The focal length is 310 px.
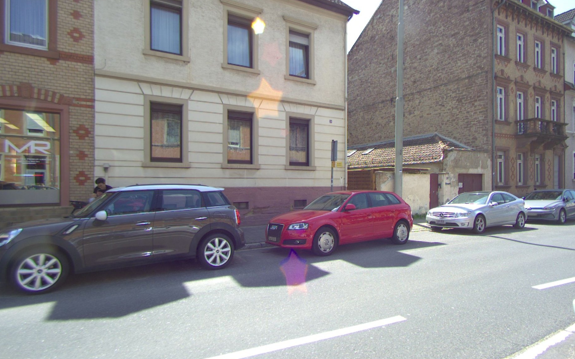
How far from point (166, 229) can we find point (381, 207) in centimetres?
516

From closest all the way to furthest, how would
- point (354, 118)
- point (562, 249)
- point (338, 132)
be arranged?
point (562, 249) → point (338, 132) → point (354, 118)

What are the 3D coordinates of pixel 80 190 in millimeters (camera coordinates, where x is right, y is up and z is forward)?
(-5649, -278, 8446)

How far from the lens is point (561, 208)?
12956mm

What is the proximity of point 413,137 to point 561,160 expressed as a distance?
10.8 m

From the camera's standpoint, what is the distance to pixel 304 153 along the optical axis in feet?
39.8

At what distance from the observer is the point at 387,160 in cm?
1956

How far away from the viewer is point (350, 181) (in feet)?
49.4

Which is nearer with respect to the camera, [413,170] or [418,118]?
[413,170]

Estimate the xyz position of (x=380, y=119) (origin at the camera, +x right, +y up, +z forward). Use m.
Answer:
(7.43, 4.61, 24.33)

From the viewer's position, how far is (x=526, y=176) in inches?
765

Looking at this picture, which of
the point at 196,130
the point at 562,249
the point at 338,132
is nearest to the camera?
the point at 562,249

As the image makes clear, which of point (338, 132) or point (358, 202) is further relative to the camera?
point (338, 132)

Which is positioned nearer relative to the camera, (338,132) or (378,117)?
(338,132)

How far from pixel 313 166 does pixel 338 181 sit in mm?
1350

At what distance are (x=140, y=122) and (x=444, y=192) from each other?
14189 millimetres

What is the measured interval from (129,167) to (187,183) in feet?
5.53

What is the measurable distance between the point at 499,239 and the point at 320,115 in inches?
282

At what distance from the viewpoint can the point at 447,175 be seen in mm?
15732

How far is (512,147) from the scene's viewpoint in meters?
18.4

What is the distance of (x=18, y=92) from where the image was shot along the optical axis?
7.79 meters

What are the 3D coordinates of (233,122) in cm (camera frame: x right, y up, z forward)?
(-197, 201, 1114)

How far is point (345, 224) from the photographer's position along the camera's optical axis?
7078 millimetres
